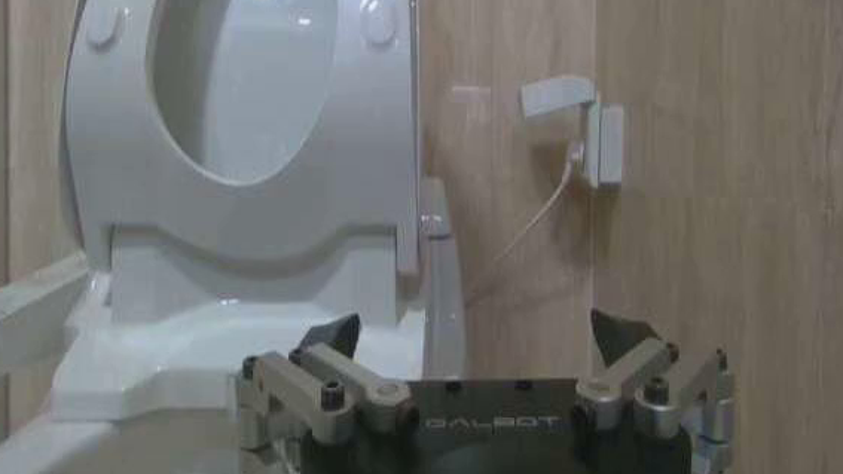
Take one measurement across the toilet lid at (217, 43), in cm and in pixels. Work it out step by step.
Physical size ≈ 36.2 cm
Opposite edges: (73, 41), (415, 46)
Apparent size = √((415 − 73)² + (46 − 41)²) = 342 px
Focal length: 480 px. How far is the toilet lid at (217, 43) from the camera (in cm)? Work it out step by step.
Distance from the camera = focal length × physical size ÷ apparent size = 480 × 36.2 ÷ 342 = 50.8 cm
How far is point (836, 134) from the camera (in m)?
0.311
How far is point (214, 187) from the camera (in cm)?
49.5
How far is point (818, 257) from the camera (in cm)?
32.4
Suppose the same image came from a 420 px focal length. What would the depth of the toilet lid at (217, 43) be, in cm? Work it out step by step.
Distance from the camera = focal length × physical size ÷ apparent size = 420 × 36.2 ÷ 342 = 44.5 cm
